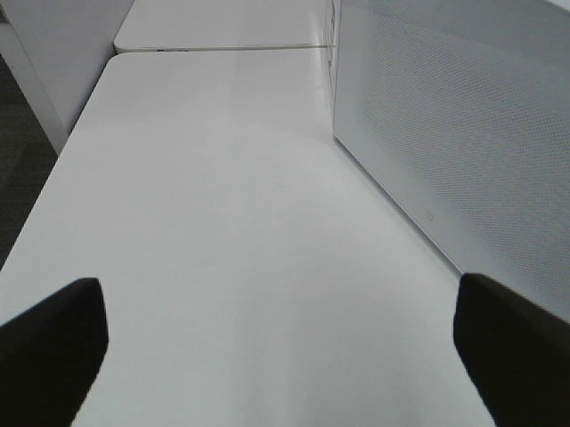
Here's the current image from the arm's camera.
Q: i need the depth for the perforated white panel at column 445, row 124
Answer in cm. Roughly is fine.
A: Roughly 35 cm
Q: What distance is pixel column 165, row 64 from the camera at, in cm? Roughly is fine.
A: Roughly 66 cm
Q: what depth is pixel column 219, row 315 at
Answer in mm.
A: Roughly 385 mm
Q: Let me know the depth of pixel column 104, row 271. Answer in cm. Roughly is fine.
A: Roughly 42 cm
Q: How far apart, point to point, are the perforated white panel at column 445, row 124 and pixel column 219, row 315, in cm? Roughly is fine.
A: Roughly 25 cm
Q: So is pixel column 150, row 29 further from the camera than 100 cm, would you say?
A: No
